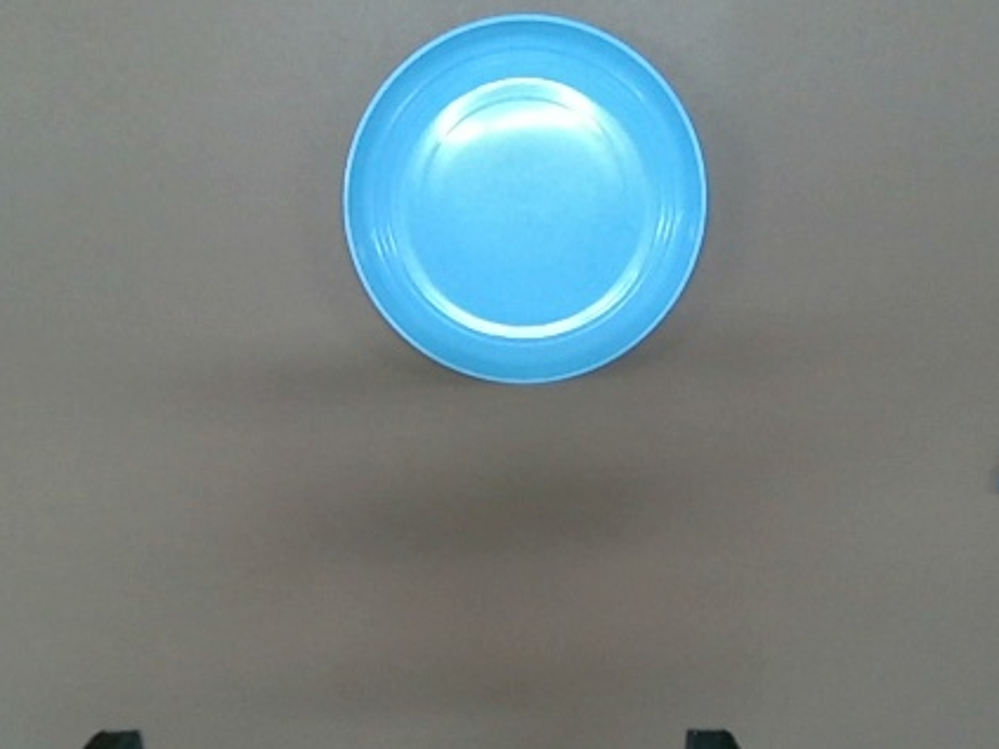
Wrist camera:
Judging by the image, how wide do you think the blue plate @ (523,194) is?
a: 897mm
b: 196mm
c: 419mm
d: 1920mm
b: 196mm
